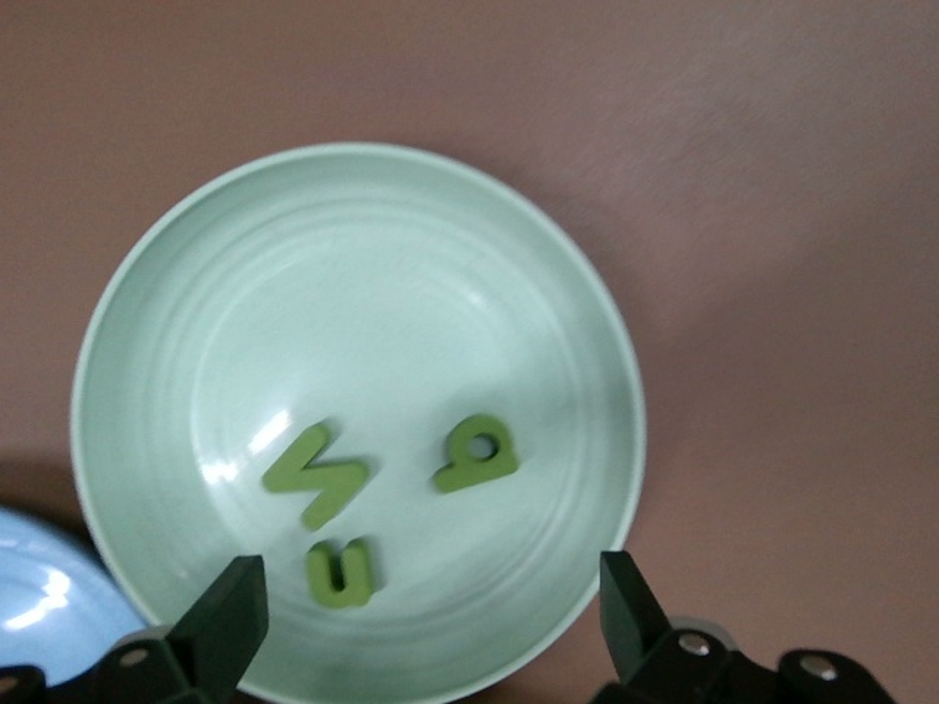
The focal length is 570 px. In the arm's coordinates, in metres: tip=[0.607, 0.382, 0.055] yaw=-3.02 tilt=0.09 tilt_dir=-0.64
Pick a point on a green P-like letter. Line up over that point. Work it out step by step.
Green P-like letter: at (480, 453)
Spot straight below the gripper: (452, 504)
Gap right in the image: about 0.011 m
Gap up in the image: about 0.020 m
Image right, in the arm's axes = (cos(yaw), sin(yaw)) = (cos(-3.02), sin(-3.02)) = (-0.993, -0.121)
Image up, in the arm's axes = (-sin(yaw), cos(yaw)) = (0.121, -0.993)
Move = gap right * image right + gap up * image up = 0.011 * (-0.993, -0.121) + 0.020 * (0.121, -0.993) = (-0.009, -0.021) m
Target = tip + move = (0.607, 0.382) + (-0.009, -0.021) = (0.598, 0.361) m
Distance to move = sqrt((-0.009)^2 + (-0.021)^2) = 0.023 m
Lined up already (within 0.02 m)? 0.023 >= 0.02, so no
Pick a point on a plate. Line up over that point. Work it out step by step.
Plate: at (341, 304)
Spot straight below the gripper: (452, 504)
Gap right in the image: about -0.040 m
Gap up in the image: about 0.076 m
Image right, in the arm's axes = (cos(yaw), sin(yaw)) = (cos(-3.02), sin(-3.02)) = (-0.993, -0.121)
Image up, in the arm's axes = (-sin(yaw), cos(yaw)) = (0.121, -0.993)
Move = gap right * image right + gap up * image up = -0.040 * (-0.993, -0.121) + 0.076 * (0.121, -0.993) = (0.049, -0.071) m
Target = tip + move = (0.607, 0.382) + (0.049, -0.071) = (0.656, 0.311) m
Distance to move = sqrt(0.049^2 + (-0.071)^2) = 0.086 m
Lined up already (within 0.02 m)? 0.086 >= 0.02, so no
